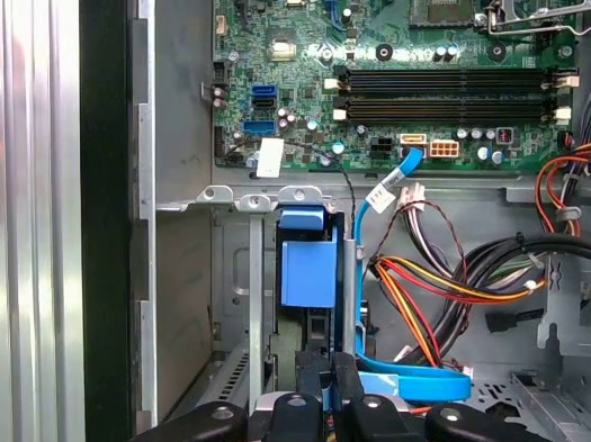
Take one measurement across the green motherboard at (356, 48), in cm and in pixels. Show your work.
Physical size ≈ 24.7 cm
Endpoints: (214, 48), (575, 48)
Apparent size = 575 - 214 = 361 px
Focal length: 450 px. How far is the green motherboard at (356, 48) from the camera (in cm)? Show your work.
Depth = focal length * physical size / apparent size = 450 * 24.7 / 361 = 30.8 cm
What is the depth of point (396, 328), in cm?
33.2
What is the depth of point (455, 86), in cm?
29.9
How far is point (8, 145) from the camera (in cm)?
36.2
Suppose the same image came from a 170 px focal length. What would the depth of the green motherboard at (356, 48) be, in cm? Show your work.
Depth = focal length * physical size / apparent size = 170 * 24.7 / 361 = 11.6 cm
